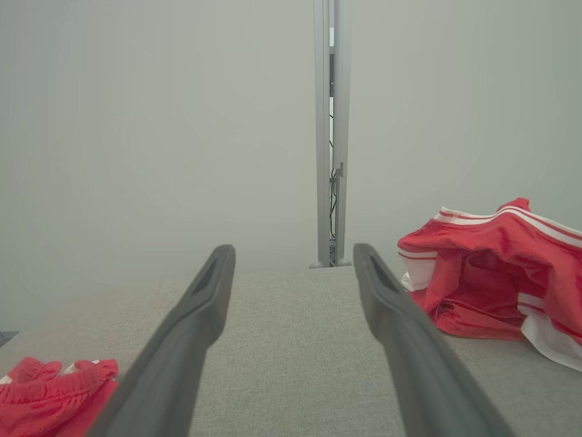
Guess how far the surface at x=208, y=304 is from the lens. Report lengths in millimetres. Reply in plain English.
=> In this image, the depth of the surface at x=208, y=304 is roughly 80 millimetres.
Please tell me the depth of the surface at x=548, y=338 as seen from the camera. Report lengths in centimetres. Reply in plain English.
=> Seen from the camera, the surface at x=548, y=338 lies at a depth of 25.9 centimetres.
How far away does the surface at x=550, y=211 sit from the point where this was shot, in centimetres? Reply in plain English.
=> Along the camera's viewing axis, the surface at x=550, y=211 is 73.4 centimetres out.
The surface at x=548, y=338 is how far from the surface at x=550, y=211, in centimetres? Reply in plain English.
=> Going straight from the surface at x=550, y=211 to the surface at x=548, y=338 covers 65.8 centimetres.
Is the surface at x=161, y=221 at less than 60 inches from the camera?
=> yep
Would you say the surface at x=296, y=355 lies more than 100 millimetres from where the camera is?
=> yep
